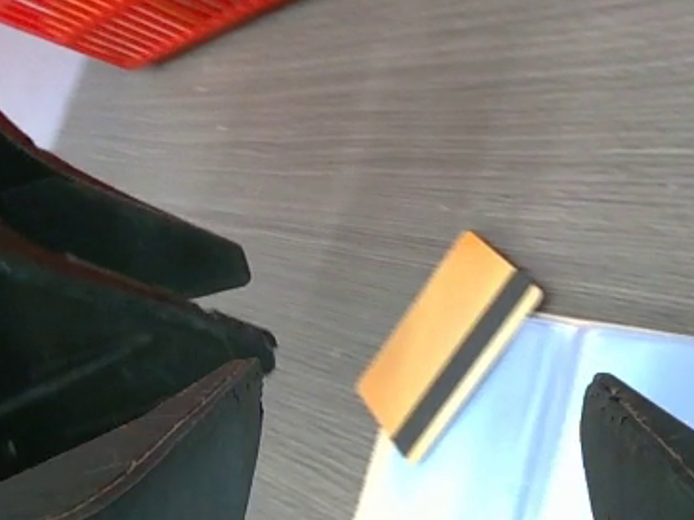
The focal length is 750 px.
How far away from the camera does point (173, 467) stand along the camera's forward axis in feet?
0.34

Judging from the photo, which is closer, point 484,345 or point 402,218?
point 484,345

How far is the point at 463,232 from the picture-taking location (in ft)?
1.04

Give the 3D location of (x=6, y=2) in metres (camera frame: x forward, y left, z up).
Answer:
(0.523, 0.221, 0.168)

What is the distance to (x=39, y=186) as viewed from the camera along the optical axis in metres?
0.25

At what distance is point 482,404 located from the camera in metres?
0.28

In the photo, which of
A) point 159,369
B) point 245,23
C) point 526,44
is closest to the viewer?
point 159,369

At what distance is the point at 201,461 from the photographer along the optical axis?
0.378 ft

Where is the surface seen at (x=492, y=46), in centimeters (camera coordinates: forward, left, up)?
(34.0, -6.6, 9.7)

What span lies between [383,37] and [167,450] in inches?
13.21

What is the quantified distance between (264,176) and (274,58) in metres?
0.08

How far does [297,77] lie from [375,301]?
0.17 meters

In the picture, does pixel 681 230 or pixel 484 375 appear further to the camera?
pixel 484 375

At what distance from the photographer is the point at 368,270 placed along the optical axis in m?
0.35

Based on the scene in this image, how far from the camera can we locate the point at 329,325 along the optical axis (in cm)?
36.2

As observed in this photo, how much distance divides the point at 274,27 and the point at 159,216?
261 mm

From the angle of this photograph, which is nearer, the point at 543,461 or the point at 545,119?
the point at 543,461

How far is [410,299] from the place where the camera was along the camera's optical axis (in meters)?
0.33

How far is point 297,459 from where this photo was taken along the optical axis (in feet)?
1.15

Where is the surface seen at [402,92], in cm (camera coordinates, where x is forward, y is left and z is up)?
(37.7, -2.8, 8.3)

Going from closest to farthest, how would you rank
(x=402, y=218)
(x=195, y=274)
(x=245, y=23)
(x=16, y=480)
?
(x=16, y=480) → (x=195, y=274) → (x=402, y=218) → (x=245, y=23)

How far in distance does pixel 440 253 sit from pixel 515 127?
6.2 centimetres

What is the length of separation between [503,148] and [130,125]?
376 millimetres
